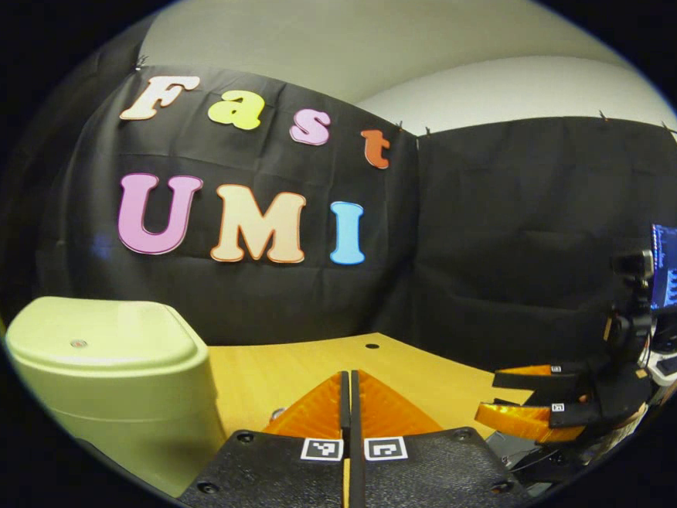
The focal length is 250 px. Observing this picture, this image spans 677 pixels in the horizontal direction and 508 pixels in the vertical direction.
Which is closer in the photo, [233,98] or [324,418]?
[324,418]

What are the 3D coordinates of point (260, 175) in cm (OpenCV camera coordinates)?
(-27.7, -31.2, 79.8)

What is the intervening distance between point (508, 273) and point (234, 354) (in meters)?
1.078

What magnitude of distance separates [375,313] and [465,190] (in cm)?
77.0

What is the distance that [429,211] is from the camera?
1141 millimetres

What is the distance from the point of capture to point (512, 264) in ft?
2.732

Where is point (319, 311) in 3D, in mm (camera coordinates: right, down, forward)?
(-71, 241, 877)

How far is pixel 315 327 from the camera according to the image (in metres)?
0.866

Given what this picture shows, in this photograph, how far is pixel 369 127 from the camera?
1.122m

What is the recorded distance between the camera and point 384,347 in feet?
2.683

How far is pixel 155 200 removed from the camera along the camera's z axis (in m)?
0.579

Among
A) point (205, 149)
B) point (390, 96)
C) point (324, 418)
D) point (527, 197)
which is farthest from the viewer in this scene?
point (390, 96)

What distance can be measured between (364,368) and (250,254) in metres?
0.527

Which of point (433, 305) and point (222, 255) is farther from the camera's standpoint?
point (433, 305)

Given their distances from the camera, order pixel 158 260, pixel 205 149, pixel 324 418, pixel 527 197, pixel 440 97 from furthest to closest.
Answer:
pixel 440 97
pixel 527 197
pixel 205 149
pixel 158 260
pixel 324 418

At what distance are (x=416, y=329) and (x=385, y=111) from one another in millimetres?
1984

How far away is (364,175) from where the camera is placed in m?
1.057

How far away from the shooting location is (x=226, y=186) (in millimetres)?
723

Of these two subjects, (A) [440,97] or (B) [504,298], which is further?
(A) [440,97]

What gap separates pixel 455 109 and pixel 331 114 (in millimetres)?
940

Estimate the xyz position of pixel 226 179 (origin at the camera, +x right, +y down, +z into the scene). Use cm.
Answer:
(-37.4, -28.0, 72.5)

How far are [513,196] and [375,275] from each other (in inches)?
29.06

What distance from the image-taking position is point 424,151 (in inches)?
47.32
